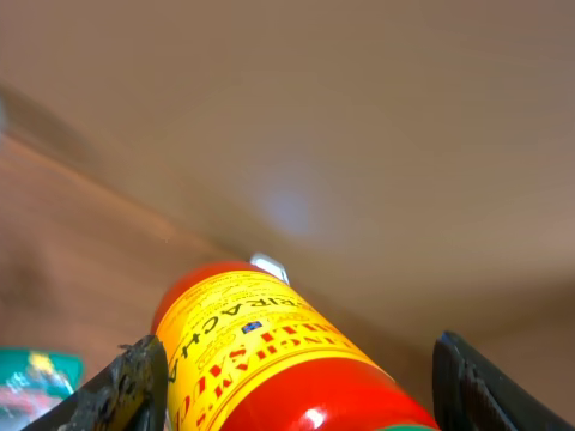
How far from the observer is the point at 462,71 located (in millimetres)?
487

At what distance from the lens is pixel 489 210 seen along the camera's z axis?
0.672 meters

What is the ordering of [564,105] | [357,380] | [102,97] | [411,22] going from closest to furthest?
1. [357,380]
2. [411,22]
3. [564,105]
4. [102,97]

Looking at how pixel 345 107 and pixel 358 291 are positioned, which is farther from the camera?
pixel 358 291

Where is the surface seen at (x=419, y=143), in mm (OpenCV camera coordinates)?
(201, -110, 579)

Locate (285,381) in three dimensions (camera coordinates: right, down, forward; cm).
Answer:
(0.0, 3.4, 7.9)

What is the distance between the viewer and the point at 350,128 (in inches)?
22.48

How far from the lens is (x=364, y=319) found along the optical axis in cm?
100.4

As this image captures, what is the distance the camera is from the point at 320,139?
1.940 ft

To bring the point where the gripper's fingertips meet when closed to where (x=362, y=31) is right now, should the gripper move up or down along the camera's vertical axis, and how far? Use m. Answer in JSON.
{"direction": "up", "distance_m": 0.257}

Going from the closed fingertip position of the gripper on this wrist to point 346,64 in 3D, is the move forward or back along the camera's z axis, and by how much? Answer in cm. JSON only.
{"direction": "forward", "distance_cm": 40.2}

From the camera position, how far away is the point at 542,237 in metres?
0.715

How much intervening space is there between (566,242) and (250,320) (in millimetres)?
827

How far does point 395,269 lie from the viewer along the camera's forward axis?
832 mm

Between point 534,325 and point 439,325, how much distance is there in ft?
0.798

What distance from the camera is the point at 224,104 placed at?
562 mm

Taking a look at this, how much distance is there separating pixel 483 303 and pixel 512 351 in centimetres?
25.8

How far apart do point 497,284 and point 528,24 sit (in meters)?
0.587

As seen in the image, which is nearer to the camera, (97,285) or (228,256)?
(97,285)

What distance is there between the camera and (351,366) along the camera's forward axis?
0.084 metres

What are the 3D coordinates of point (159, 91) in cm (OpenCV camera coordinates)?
(-17.9, -17.4, 55.6)

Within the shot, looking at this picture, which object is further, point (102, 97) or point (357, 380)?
point (102, 97)

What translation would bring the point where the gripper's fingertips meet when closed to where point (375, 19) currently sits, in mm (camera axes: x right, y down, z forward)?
(100, -266, 358)

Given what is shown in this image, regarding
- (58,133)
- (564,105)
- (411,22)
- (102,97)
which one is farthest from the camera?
(58,133)

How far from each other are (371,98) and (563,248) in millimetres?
525

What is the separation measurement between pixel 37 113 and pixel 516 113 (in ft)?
2.298

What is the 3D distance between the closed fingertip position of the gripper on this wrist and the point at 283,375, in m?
0.015
